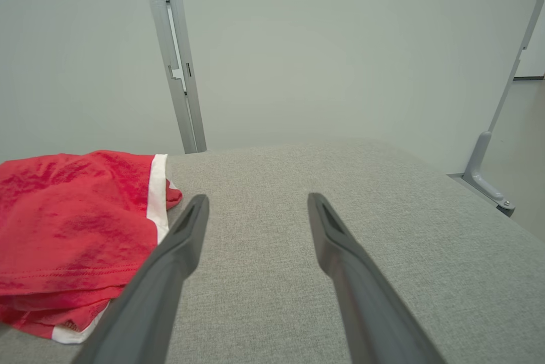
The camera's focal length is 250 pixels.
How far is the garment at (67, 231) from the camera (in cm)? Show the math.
Physical span ~ 16.3 cm
Edge pixels: (54, 340), (77, 155)
Apparent span = sqrt((77 - 54)**2 + (340 - 155)**2) = 186 px
Distance = focal length * physical span / apparent span = 250 * 16.3 / 186 = 21.9 cm
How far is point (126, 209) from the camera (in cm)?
24.6
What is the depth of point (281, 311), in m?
0.200
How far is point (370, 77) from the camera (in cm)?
68.7
